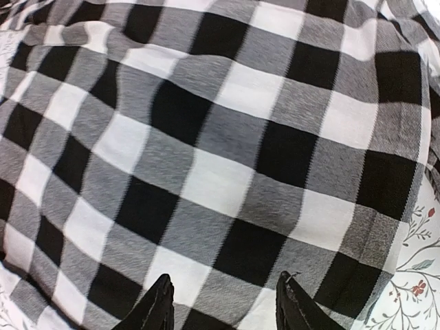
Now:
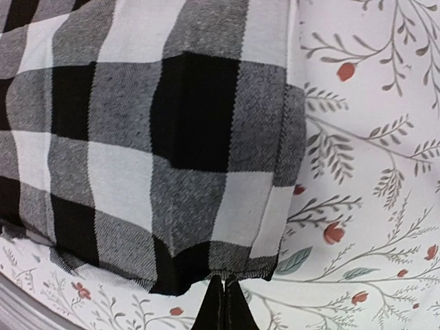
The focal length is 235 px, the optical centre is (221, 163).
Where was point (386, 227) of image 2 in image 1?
out of view
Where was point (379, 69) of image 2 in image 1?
out of view
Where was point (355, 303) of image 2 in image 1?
out of view
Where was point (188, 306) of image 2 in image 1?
out of view
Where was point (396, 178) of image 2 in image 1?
out of view
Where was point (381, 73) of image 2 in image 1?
out of view
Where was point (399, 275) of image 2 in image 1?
out of view
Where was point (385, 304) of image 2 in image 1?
out of view
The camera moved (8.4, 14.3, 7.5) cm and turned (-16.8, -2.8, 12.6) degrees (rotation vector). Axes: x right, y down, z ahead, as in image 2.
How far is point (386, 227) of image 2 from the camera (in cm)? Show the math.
In image 1: out of view, so can't triangulate
Depth by eye ≈ 10.2 cm
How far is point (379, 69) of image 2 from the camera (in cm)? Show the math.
In image 1: out of view, so can't triangulate
Depth by eye ≈ 8.9 cm
